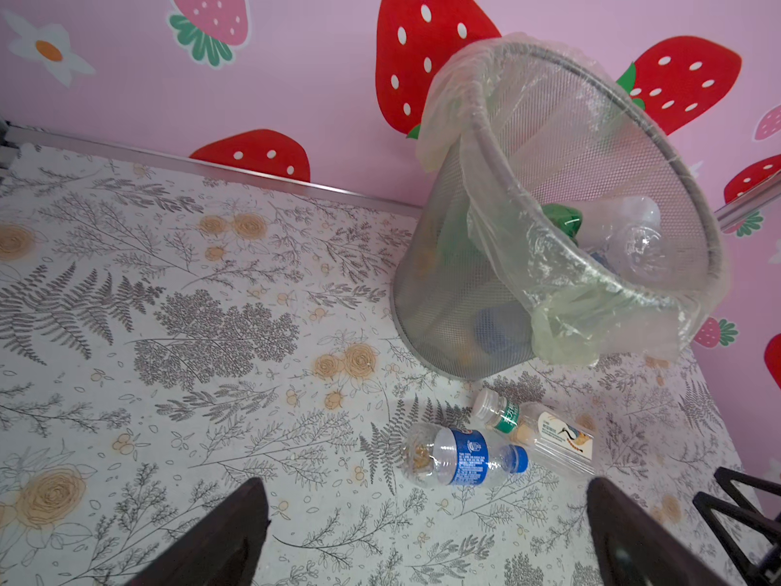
Question: How should I move, left or right, to get my gripper in line with the blue-capped bottle at (x=445, y=456)?
Answer: Right

Question: Robot, how far forward along the approach axis is the blue-capped bottle at (x=445, y=456) from your fingertips, in meters?
Answer: ~0.186 metres

